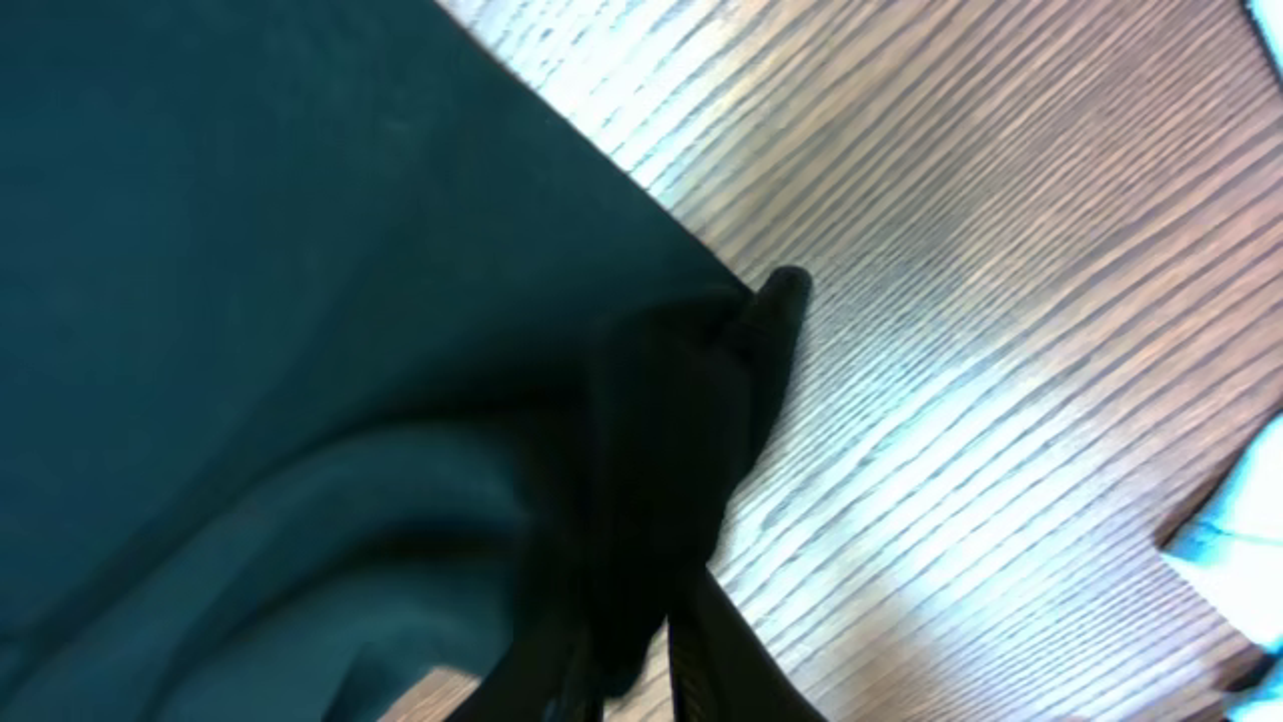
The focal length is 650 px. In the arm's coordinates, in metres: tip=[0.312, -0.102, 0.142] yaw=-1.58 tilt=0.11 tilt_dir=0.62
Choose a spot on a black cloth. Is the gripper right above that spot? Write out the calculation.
Black cloth: pixel (331, 251)
Spot straight below the gripper: (665, 319)
Error right in the picture ≈ -0.124 m
Error up in the picture ≈ 0.022 m
Picture right, in the arm's axes = (cos(yaw), sin(yaw)) = (cos(-1.58), sin(-1.58)) = (-0.009, -1.000)
Picture up, in the arm's axes = (-sin(yaw), cos(yaw)) = (1.000, -0.009)
Move = error right × picture right + error up × picture up = -0.124 × (-0.009, -1.000) + 0.022 × (1.000, -0.009) = (0.023, 0.124) m
Target = tip + move = (0.312, -0.102) + (0.023, 0.124) = (0.335, 0.022) m
Distance to move = √(0.023² + 0.124²) = 0.126 m
Lined up (within 0.02 m)? 0.126 ≥ 0.02, so no
